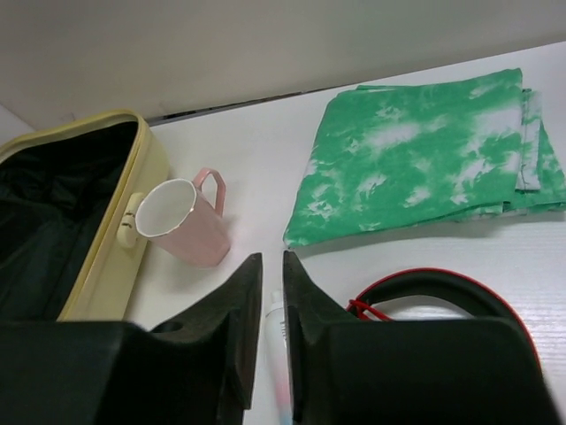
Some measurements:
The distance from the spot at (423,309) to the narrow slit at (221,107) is 20.9 in.
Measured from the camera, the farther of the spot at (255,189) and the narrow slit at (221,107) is the narrow slit at (221,107).
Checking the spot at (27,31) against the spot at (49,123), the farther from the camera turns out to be the spot at (49,123).
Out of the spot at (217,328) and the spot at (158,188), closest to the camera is the spot at (217,328).
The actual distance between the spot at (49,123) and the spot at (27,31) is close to 9.7 in.
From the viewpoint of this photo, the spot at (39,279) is 21.9 in away.
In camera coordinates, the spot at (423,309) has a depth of 14.0 in.
